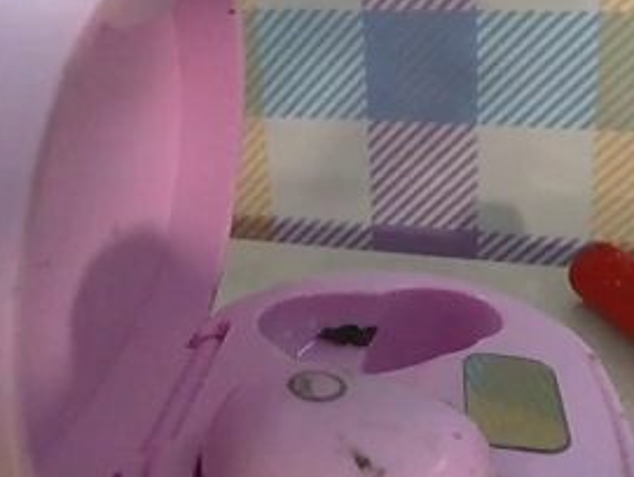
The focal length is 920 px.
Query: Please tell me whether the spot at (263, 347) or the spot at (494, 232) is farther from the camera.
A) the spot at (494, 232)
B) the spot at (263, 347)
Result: A) the spot at (494, 232)
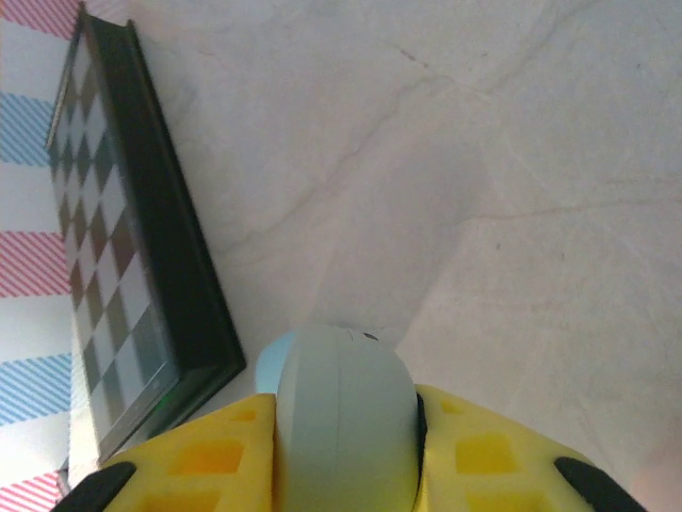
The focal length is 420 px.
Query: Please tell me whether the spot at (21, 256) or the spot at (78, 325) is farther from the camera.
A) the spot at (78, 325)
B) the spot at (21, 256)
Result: B) the spot at (21, 256)
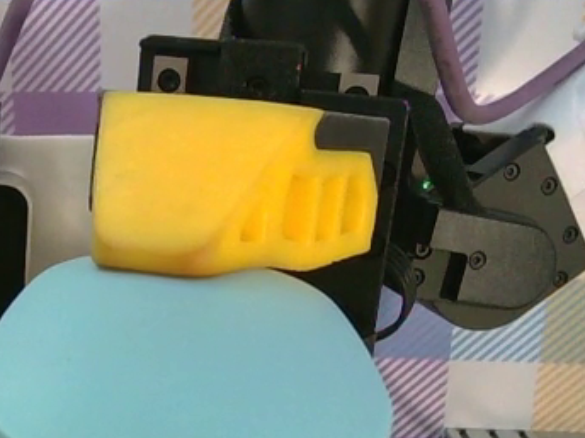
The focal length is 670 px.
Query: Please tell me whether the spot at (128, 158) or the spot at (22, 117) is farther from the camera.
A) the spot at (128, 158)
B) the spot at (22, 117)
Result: B) the spot at (22, 117)
